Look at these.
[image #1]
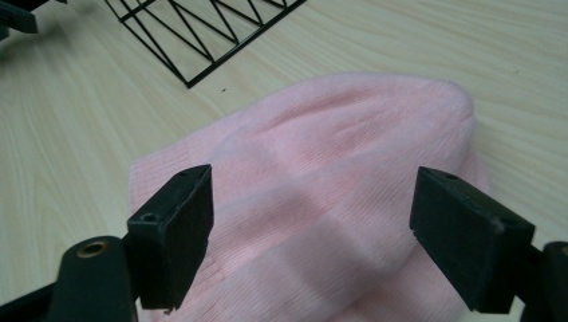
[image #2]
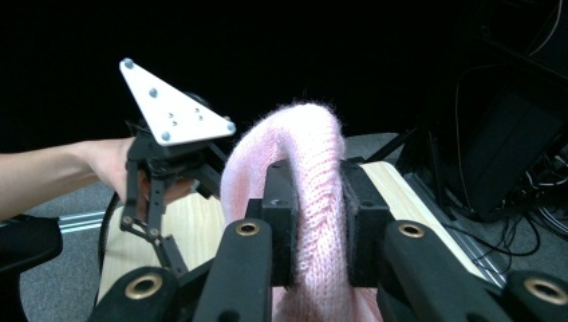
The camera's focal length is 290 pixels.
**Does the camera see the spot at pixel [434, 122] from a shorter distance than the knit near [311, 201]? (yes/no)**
No.

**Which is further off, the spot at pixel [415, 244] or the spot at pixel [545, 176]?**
The spot at pixel [545, 176].

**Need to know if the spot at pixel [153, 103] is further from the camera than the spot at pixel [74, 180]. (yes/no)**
No.

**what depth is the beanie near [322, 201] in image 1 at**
Roughly 0.152 metres.

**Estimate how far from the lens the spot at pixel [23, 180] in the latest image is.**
Roughly 0.307 metres.

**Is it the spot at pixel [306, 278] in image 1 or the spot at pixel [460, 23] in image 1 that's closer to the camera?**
The spot at pixel [306, 278] in image 1.

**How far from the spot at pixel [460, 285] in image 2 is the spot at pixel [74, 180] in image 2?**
Roughly 0.366 metres.

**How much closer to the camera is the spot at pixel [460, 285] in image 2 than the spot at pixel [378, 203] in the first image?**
0.086 metres.

